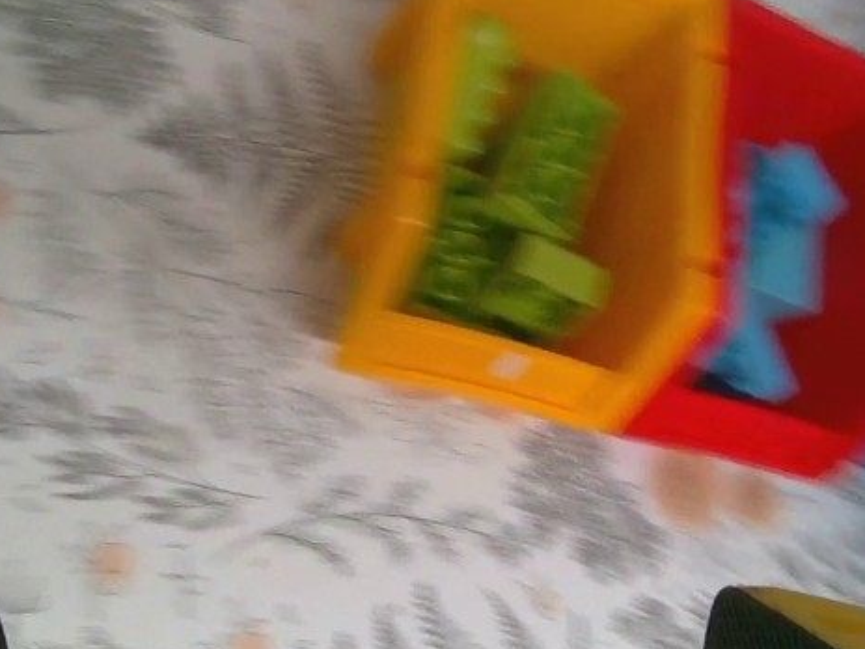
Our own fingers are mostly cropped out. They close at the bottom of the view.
In which lateral direction, left or right, does the yellow bin at (521, 377) sit relative to the gripper? -> Right
to reach the red bin at (837, 118) the gripper should move how much each direction in its frame
Measure in meters. -> Right: 0.232 m / up: 0.026 m / forward: 0.285 m
Project the fingertip-to-yellow bin at (521, 377) vector onto the approach axis: how long is it? Measure in meters. -> 0.172 m
